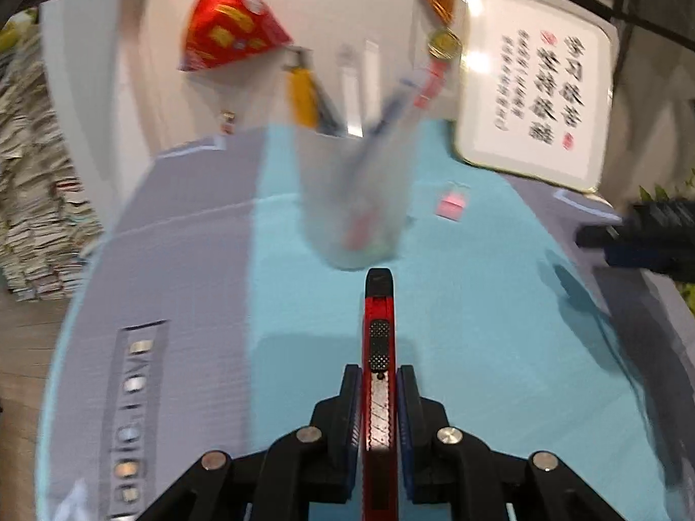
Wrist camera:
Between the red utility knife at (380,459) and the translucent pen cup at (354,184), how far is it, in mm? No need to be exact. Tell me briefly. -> Somewhere around 130 millimetres.
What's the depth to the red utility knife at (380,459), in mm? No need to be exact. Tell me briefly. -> Maybe 97 millimetres.
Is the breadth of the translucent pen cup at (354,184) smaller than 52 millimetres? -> No
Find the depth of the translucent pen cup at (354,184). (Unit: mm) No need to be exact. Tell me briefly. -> Depth: 156 millimetres.
